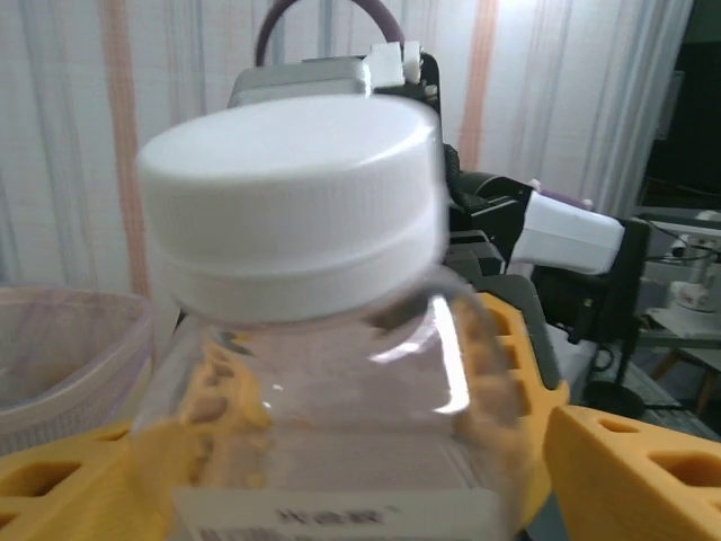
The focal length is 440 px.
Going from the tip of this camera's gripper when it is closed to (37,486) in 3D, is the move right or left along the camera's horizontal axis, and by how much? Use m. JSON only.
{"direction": "left", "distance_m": 0.055}

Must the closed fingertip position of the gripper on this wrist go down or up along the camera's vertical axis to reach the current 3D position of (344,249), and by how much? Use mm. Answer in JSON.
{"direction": "up", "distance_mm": 37}

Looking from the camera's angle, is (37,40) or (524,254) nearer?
(524,254)

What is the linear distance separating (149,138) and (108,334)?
299 millimetres

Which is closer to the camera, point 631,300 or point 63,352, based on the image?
point 631,300

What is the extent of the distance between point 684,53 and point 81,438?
0.987 metres

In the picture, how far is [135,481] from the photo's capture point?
78 mm

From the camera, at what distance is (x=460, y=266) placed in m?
0.148

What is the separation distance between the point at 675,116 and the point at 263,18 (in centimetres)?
72.8

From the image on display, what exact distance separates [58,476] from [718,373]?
258.8 cm

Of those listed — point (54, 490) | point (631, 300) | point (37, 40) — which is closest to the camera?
point (54, 490)

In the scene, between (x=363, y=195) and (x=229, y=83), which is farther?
(x=229, y=83)

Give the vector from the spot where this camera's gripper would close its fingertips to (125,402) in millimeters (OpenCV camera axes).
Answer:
(-237, 105, 354)

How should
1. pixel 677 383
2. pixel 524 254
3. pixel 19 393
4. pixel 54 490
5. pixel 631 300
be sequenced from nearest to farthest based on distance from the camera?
pixel 54 490 → pixel 524 254 → pixel 631 300 → pixel 19 393 → pixel 677 383

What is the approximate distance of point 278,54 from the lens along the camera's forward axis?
0.635m

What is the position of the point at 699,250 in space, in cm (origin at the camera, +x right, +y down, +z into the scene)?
(62.4, -3.1, 79.0)

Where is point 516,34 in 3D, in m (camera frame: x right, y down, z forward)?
(0.236, -0.342, 0.639)

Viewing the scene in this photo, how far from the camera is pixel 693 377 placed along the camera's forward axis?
2.007m

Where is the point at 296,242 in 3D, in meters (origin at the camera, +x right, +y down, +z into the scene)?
(-0.009, -0.004, 0.065)

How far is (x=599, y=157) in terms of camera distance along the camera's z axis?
2.312 feet

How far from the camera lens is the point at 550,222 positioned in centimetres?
34.1

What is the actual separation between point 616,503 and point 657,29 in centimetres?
78.3

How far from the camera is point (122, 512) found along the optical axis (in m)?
0.075

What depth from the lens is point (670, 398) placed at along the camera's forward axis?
0.920 metres

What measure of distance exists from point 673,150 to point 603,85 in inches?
9.58

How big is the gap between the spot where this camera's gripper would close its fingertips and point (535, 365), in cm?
5.2

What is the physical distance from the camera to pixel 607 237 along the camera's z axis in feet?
1.297
